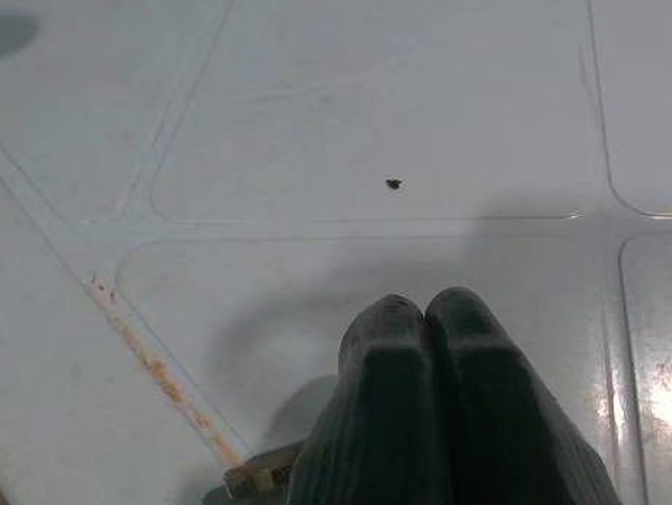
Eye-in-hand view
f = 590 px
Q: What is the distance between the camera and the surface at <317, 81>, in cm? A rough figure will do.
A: 15 centimetres
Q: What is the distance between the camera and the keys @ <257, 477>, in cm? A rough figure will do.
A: 11 centimetres
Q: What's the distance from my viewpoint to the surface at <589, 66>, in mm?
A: 175 millimetres
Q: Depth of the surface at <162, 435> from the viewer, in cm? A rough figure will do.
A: 12 centimetres
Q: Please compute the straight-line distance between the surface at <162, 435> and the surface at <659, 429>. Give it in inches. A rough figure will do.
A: 4 inches
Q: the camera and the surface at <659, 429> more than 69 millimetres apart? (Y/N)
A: Y
